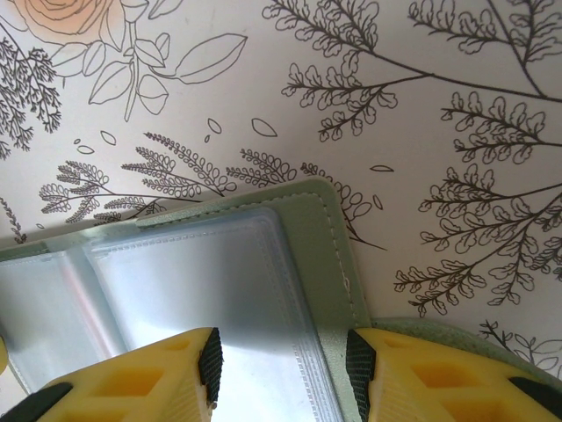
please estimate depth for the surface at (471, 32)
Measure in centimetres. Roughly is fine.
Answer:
about 6 cm
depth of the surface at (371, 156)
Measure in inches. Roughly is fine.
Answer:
about 3 in
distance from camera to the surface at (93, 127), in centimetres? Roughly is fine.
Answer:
about 10 cm
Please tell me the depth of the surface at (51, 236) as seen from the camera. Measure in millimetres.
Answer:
about 119 mm
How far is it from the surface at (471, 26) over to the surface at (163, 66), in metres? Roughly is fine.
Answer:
about 0.07 m
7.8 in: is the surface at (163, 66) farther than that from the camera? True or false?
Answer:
false
